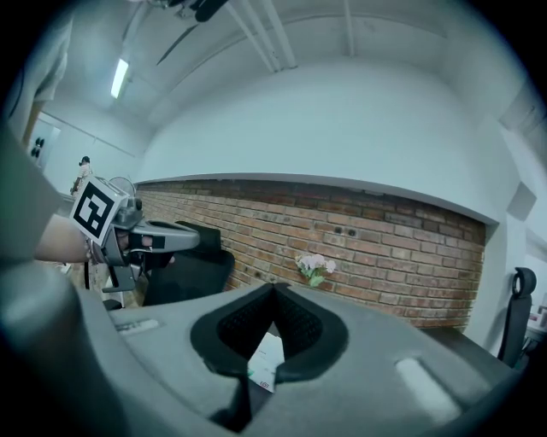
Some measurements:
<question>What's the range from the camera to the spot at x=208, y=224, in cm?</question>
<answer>It's roughly 100 cm from the lens.</answer>
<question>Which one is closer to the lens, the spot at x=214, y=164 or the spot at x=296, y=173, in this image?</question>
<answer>the spot at x=296, y=173</answer>
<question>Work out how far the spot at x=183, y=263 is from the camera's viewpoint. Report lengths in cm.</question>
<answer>67 cm from the camera.</answer>
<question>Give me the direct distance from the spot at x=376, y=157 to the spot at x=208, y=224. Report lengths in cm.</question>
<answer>Just about 121 cm.</answer>
